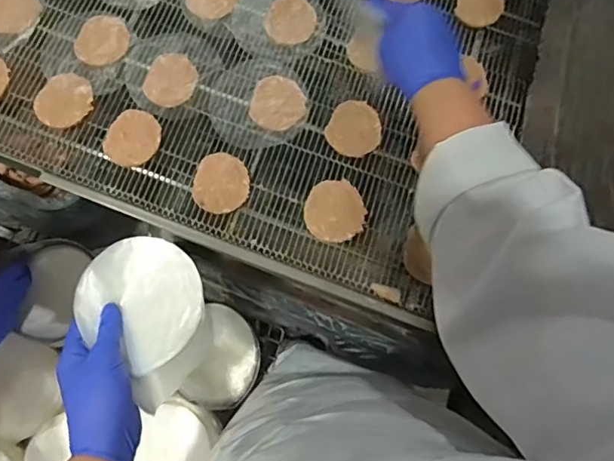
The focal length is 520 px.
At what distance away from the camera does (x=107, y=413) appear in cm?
42.4

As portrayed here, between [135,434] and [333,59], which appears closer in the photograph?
[135,434]

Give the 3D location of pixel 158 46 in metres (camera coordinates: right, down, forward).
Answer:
(-0.189, -0.234, 0.616)

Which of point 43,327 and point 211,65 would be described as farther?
point 43,327

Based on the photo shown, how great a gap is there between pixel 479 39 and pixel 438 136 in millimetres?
332

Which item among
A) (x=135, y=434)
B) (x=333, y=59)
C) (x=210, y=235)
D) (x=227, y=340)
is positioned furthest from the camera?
(x=227, y=340)

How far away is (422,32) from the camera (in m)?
0.500

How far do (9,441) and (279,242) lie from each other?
1.542 feet

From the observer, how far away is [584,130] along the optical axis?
0.523m

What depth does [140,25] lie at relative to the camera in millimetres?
612

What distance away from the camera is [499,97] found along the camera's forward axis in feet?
2.325

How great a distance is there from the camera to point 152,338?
467 mm

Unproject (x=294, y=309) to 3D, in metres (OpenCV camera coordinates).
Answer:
(-0.025, 0.108, 0.763)

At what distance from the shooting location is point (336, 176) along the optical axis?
63.6 cm

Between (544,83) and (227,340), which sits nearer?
(544,83)

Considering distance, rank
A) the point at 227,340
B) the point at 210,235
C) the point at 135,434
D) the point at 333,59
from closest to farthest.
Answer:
the point at 135,434, the point at 210,235, the point at 333,59, the point at 227,340

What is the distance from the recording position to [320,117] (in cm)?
64.3

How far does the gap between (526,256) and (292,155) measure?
1.028ft

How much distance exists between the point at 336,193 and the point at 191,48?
0.844 ft

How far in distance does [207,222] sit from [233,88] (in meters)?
0.175

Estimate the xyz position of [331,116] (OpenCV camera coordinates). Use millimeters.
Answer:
(26, -142, 645)

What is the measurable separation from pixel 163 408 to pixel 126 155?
1.234ft

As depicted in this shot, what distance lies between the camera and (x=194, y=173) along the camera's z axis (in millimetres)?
595
